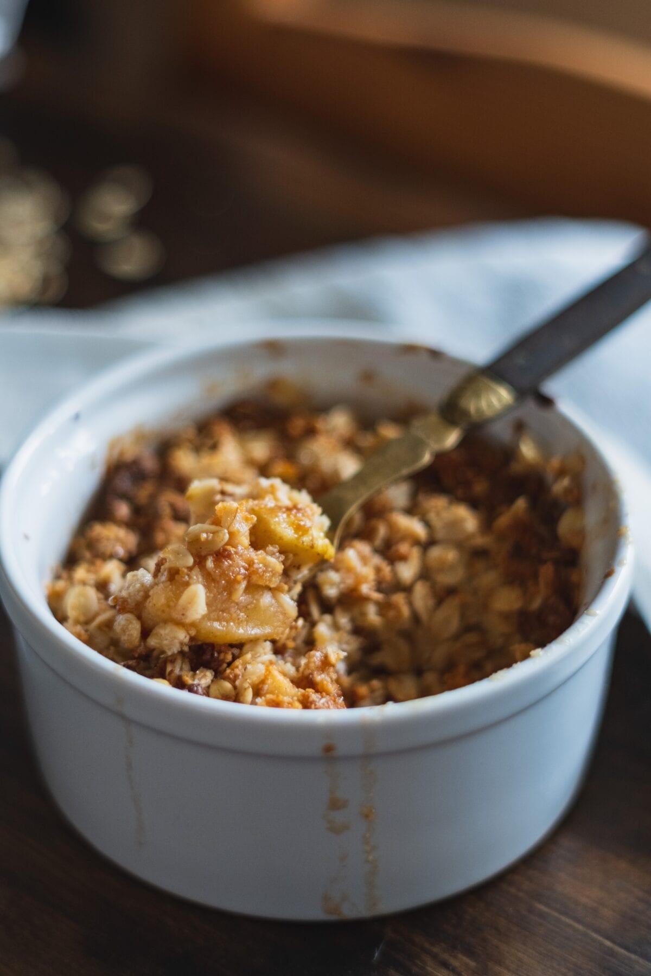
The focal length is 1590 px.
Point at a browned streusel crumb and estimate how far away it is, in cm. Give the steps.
Pixel: (364, 605)
Edge pixels: (63, 566), (579, 554)
Apparent span = sqrt((579 - 63)^2 + (566 - 554)^2) = 516 px
Physical span ≈ 8.0 cm
Distance from the camera = focal length * physical span / apparent span = 1590 * 8.0 / 516 = 24.7 cm
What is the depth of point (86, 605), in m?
0.24
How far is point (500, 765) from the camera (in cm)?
21.8
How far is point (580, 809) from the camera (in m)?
0.24
